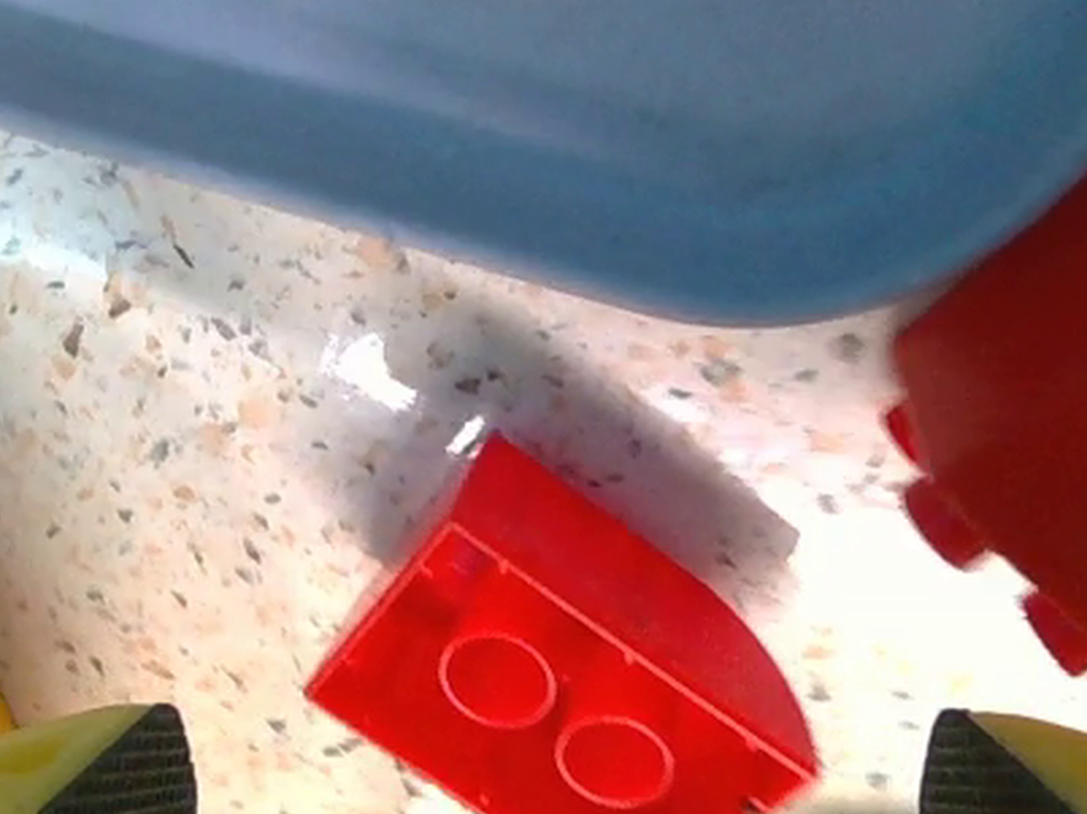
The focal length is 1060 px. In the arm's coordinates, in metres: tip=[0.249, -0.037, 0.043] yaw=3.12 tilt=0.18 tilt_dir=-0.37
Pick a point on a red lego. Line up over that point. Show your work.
Red lego: pixel (544, 663)
Going straight down, the gripper lands at: (588, 626)
Error right in the picture ≈ -0.005 m
Error up in the picture ≈ -0.004 m
Picture right, in the arm's axes = (cos(yaw), sin(yaw)) = (cos(3.12), sin(3.12)) = (-1.000, 0.022)
Picture up, in the arm's axes = (-sin(yaw), cos(yaw)) = (-0.022, -1.000)
Move = error right × picture right + error up × picture up = -0.005 × (-1.000, 0.022) + (-0.004) × (-0.022, -1.000) = (0.005, 0.004) m
Target = tip + move = (0.249, -0.037) + (0.005, 0.004) = (0.254, -0.033) m
Length of the move = √(0.005² + 0.004²) = 0.006 m
Lined up before moving (within 0.02 m)? 0.006 < 0.02, so yes
